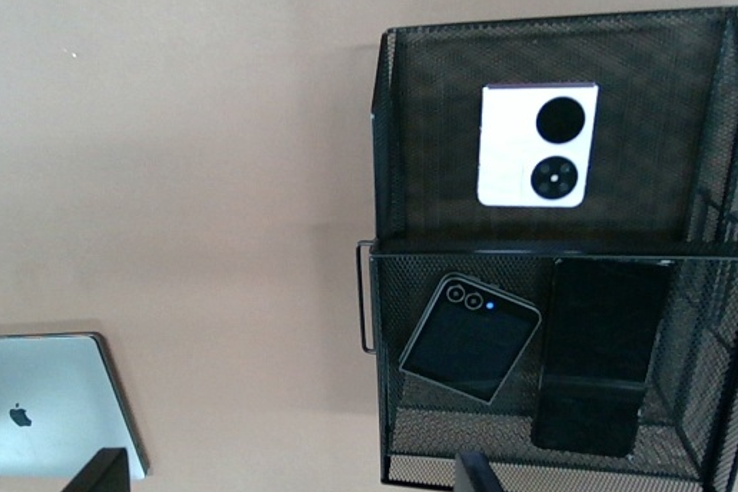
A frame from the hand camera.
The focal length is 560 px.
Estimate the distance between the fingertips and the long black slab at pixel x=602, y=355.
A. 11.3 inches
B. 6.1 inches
A
